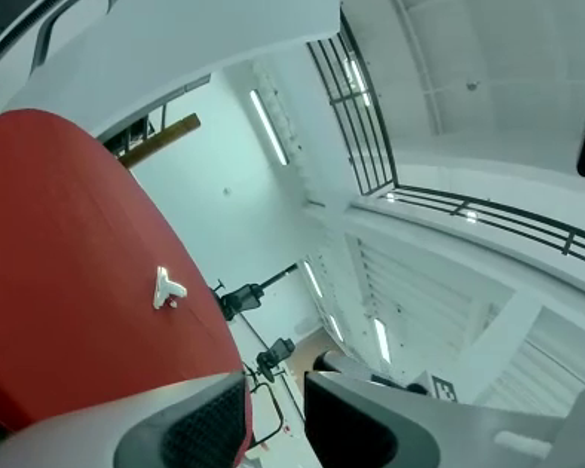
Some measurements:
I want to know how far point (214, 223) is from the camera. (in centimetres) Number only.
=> 381.0
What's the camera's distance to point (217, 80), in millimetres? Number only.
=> 3142
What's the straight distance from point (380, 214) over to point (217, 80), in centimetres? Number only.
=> 313.1
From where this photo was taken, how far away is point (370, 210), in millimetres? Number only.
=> 2908
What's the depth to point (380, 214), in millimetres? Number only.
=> 2720
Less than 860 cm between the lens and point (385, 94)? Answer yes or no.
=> yes
